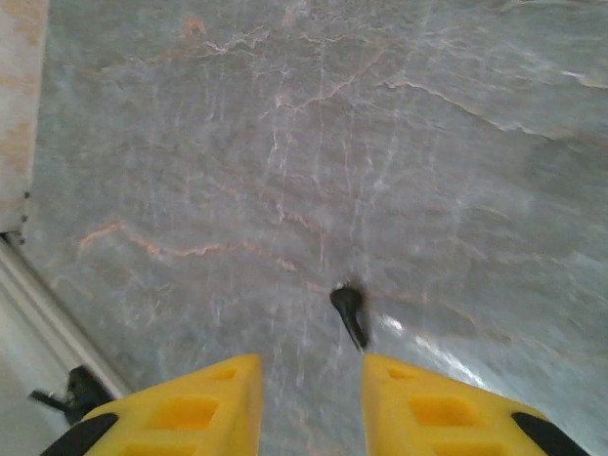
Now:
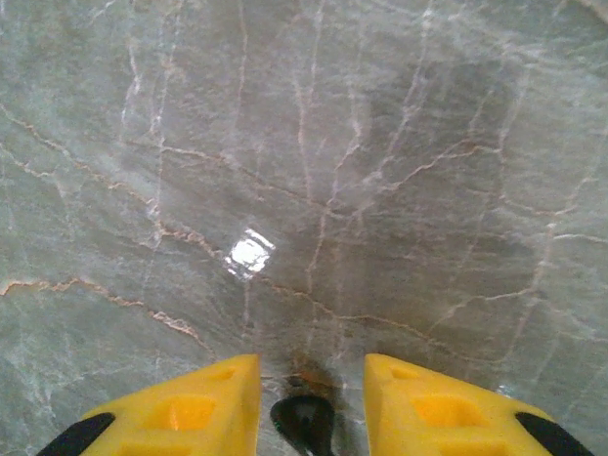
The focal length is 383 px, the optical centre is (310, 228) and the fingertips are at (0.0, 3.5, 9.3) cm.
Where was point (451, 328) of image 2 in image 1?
[418, 258]
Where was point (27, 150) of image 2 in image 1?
[223, 179]
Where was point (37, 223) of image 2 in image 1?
[224, 215]
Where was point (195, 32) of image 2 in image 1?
[301, 123]
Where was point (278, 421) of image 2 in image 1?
[333, 299]
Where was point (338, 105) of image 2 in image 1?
[361, 151]
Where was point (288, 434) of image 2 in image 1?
[338, 306]
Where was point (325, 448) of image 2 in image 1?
[353, 315]
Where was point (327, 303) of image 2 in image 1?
[360, 248]
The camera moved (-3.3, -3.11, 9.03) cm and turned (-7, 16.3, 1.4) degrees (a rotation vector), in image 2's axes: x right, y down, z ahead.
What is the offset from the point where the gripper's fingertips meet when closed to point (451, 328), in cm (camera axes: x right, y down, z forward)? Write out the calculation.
Match in image 1: (418, 258)
Lens distortion: small
With the camera's turn undone = (418, 258) rotated by (7, -16.3, -1.4) degrees = (306, 209)
Shift in x = 306 - 451 = -145 px
Pixels from centre = 306 - 310 = -4 px
Depth = (focal length * move right - pixels from centre * move ahead) / shift = (383 * (-3.3) - (-4) * 9.03) / (-145) = (-1263.9 - (-36.12)) / (-145) = -1227.78 / (-145) = 8.5 cm
Right of the camera = (x - centre x) * depth / focal length = (451 - 310) * 8.5 / 383 = 3.1 cm
Down from the camera = (y - centre y) * depth / focal length = (328 - 228) * 8.5 / 383 = 2.2 cm
From the fingertips = (right, down, depth) - fingertips = (3.1, 2.2, 8.5) - (0.0, 3.5, 9.3) = (3.1, -1.3, -0.8) cm
If I closed now, would that point be between the fingertips? maybe
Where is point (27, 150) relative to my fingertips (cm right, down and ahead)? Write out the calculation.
Match in image 1: (223, 179)
Lens distortion: small
With the camera's turn undone = (223, 179) rotated by (7, -16.3, -1.4) degrees = (91, 125)
Shift in x = 91 - 27 = 64 px
Pixels from centre = 91 - 310 = -219 px
Depth = (focal length * move right - pixels from centre * move ahead) / shift = (383 * (-3.3) - (-219) * 9.03) / 64 = (-1263.9 - (-1977.57)) / 64 = 713.67 / 64 = 11.2 cm
Right of the camera = (x - centre x) * depth / focal length = (27 - 310) * 11.2 / 383 = -8.3 cm
Down from the camera = (y - centre y) * depth / focal length = (150 - 228) * 11.2 / 383 = -2.3 cm
From the fingertips = (right, down, depth) - fingertips = (-8.3, -2.3, 11.2) - (0.0, 3.5, 9.3) = (-8.3, -5.8, 1.9) cm
If I closed now, would that point be between the fingertips? no
